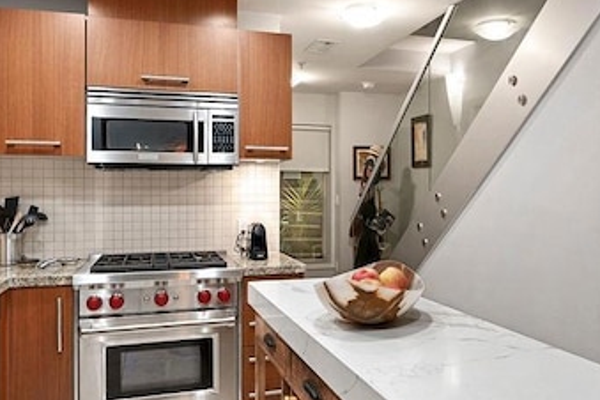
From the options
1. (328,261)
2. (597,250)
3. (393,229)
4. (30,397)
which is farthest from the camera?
(328,261)

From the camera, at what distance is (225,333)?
10.6ft

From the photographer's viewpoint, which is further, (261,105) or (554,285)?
(261,105)

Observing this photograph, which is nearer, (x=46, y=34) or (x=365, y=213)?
(x=46, y=34)

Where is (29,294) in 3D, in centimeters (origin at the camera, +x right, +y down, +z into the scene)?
(-134, 47, 304)

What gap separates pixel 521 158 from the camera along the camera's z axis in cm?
297

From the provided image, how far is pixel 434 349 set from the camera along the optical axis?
1328mm

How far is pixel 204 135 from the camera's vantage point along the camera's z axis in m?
3.46

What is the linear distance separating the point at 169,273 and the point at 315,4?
1.94 meters

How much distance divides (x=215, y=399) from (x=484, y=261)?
1.70m

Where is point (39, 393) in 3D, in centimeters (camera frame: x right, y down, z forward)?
(-131, 98, 309)

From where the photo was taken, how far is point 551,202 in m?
2.76

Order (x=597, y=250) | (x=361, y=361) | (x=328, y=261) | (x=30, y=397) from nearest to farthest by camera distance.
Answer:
(x=361, y=361)
(x=597, y=250)
(x=30, y=397)
(x=328, y=261)

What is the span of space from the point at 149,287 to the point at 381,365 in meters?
2.15

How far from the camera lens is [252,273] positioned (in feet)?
10.6

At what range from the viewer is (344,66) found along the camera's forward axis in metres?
5.64

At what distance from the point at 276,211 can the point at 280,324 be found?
2251 mm

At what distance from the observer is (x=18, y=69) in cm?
330

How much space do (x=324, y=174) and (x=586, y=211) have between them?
4.65 m

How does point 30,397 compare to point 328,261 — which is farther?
point 328,261

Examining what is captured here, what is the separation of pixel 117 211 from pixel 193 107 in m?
0.85

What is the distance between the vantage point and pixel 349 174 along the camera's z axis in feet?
22.9

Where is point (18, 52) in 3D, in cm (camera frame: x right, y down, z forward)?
(-151, -80, 329)
